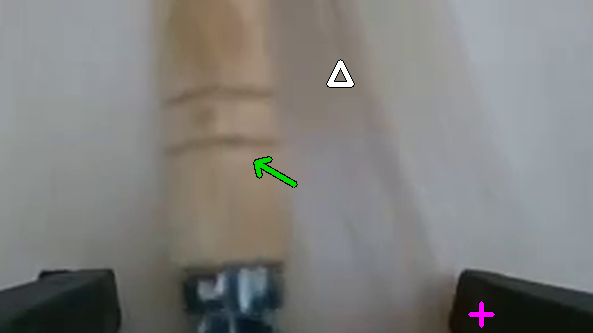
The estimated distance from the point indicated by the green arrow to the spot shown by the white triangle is 2.0 centimetres.
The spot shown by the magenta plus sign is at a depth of 10.0 centimetres.
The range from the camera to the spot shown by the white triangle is 11.3 centimetres.
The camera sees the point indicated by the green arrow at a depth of 10.5 centimetres.
